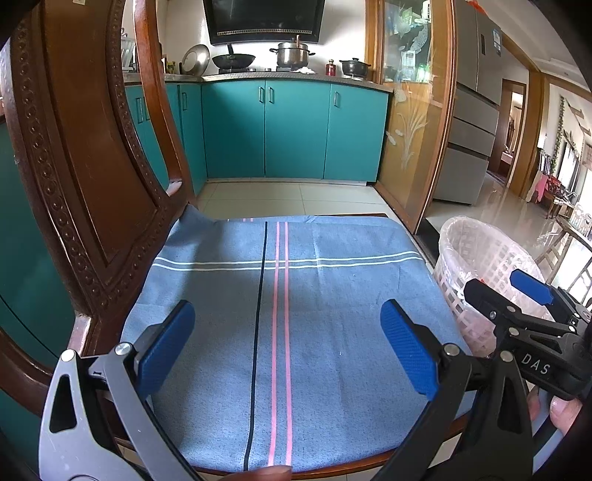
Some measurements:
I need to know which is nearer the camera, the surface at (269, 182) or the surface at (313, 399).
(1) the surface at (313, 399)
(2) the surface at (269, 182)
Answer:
(1) the surface at (313, 399)
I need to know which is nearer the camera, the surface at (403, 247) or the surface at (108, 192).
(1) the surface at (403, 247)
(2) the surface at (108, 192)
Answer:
(2) the surface at (108, 192)
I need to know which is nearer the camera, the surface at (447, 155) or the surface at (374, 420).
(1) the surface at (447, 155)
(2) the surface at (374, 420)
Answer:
(2) the surface at (374, 420)
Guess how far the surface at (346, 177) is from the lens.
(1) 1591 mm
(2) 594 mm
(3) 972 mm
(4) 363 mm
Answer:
(1) 1591 mm
